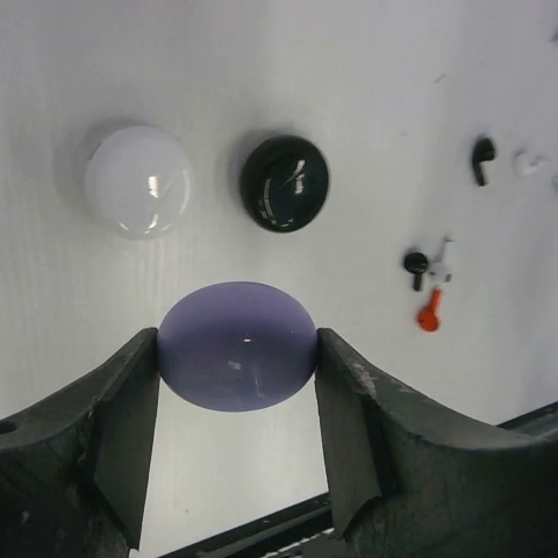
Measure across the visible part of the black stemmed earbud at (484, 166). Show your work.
True span: about 3.2 cm
Edge pixels: (484, 137), (484, 185)
Apparent span = 185 - 137 = 48 px
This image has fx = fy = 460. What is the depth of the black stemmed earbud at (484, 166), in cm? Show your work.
Distance from the camera = focal length * true span / apparent span = 460 * 3.2 / 48 = 30.7 cm
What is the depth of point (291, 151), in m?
0.217
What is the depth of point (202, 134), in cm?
21.2
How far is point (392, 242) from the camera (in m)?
0.293
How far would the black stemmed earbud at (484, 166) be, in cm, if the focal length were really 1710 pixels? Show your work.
Distance from the camera = focal length * true span / apparent span = 1710 * 3.2 / 48 = 114.0 cm
